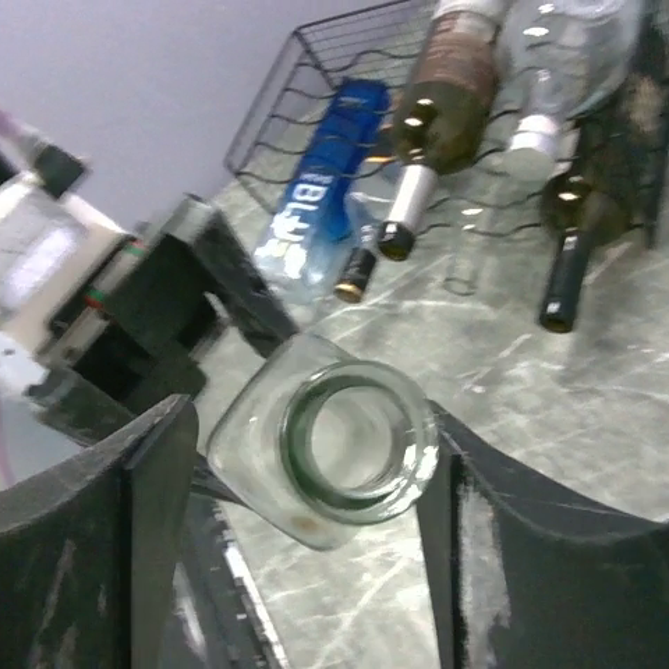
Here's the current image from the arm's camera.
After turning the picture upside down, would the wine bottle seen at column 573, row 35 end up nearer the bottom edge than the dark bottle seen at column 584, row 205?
yes
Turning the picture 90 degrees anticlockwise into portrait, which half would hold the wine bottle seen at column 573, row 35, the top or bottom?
top
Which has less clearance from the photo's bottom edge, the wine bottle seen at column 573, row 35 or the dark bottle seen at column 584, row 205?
the dark bottle
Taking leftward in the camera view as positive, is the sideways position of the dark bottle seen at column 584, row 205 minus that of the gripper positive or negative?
negative
